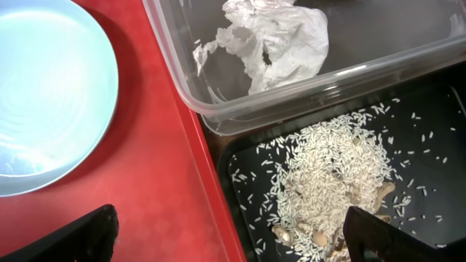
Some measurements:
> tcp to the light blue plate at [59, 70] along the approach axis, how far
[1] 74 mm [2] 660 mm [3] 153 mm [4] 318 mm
3
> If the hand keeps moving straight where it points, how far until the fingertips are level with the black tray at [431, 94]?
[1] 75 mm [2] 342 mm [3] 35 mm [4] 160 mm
4
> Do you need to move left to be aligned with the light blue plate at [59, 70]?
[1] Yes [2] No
1
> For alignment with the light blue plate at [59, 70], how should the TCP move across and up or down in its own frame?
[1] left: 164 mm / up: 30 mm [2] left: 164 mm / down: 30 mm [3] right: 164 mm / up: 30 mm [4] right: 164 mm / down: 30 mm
1
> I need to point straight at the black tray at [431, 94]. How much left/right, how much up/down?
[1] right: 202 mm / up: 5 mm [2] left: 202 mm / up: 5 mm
1
